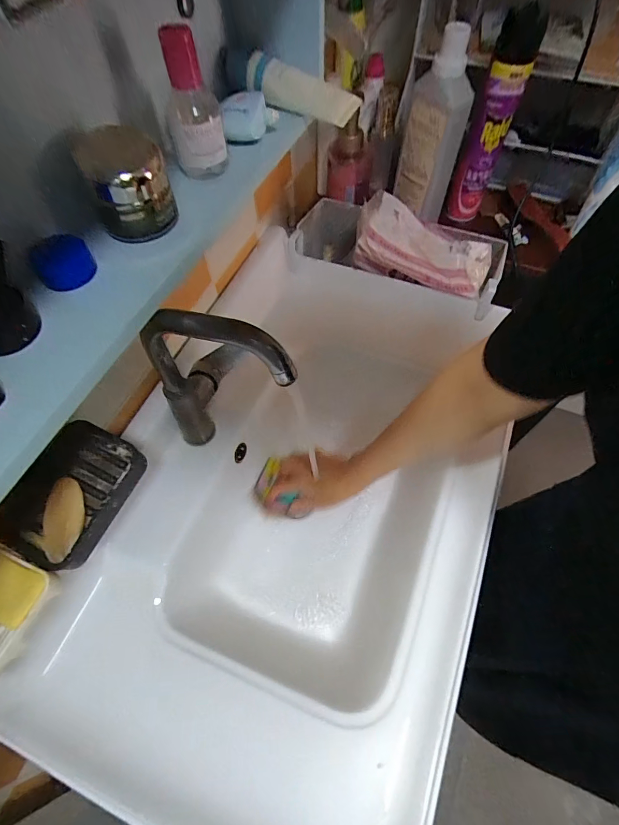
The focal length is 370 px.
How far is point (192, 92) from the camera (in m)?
0.318
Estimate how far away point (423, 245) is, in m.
0.626
